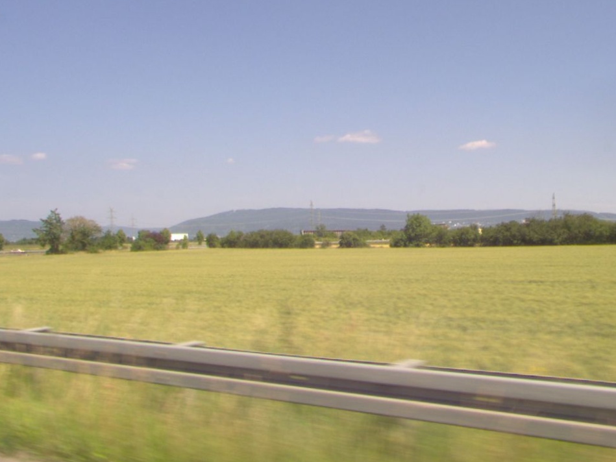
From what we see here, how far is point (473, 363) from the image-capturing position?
1090 centimetres

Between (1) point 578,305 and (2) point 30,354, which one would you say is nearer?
(2) point 30,354

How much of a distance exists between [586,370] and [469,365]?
6.37 feet

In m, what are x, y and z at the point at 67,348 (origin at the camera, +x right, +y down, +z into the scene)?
(-1.88, 0.90, 5.24)

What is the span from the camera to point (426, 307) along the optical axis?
2184 centimetres

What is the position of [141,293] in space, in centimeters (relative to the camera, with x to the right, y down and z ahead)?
(-804, 297, 3211)

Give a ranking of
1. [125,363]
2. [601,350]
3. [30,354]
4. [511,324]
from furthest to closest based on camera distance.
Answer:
[511,324], [601,350], [30,354], [125,363]

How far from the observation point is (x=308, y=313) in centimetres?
2110

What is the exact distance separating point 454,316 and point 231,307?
893 cm

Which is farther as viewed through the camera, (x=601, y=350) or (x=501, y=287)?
(x=501, y=287)

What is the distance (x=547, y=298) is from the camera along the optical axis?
76.5 feet

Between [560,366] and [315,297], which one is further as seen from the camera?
[315,297]

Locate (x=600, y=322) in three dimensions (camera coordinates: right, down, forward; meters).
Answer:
(8.34, 2.52, 17.39)

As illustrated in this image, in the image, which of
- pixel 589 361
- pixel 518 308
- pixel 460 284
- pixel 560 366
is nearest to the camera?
pixel 560 366

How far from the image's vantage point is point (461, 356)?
39.0 feet

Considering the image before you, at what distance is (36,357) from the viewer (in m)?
5.65

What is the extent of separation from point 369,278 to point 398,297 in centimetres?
1250

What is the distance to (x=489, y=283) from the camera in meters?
32.9

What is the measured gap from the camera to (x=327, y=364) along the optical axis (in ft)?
37.3

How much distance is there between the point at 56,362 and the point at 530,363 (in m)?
7.46

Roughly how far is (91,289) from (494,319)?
82.2 feet

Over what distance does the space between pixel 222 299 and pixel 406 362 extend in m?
16.8

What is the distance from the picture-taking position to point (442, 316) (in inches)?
776
